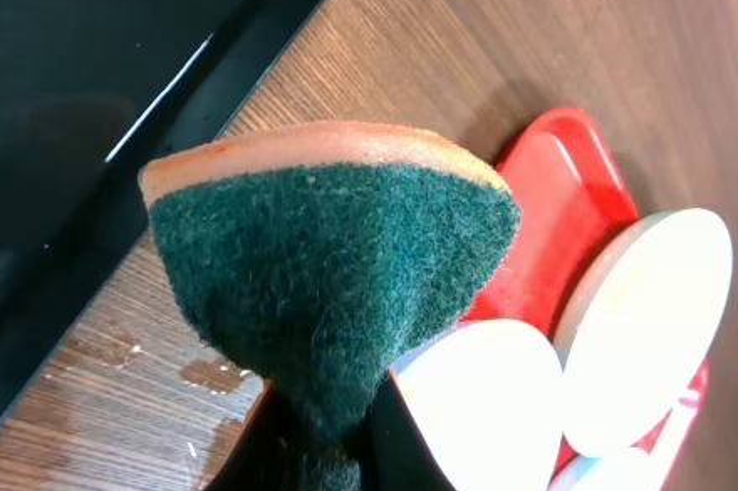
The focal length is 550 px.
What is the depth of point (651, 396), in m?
0.408
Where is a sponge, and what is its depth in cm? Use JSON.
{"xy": [337, 223], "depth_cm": 7.4}
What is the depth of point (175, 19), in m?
0.173
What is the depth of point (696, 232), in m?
0.376
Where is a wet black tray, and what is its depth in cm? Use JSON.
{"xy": [46, 34], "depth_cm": 15.4}
